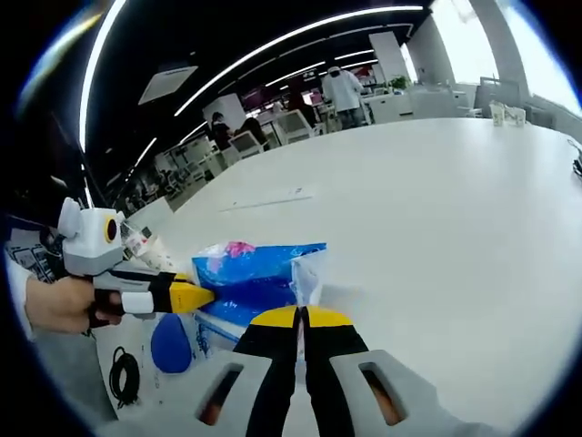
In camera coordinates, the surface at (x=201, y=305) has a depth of 6.0 in.
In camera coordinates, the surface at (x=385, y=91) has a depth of 143.9 in.
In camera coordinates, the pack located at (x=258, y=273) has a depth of 5.7 in.
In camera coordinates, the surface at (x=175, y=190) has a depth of 185.5 in.
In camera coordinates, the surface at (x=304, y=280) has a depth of 5.1 in.
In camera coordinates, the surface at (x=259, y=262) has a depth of 6.0 in.
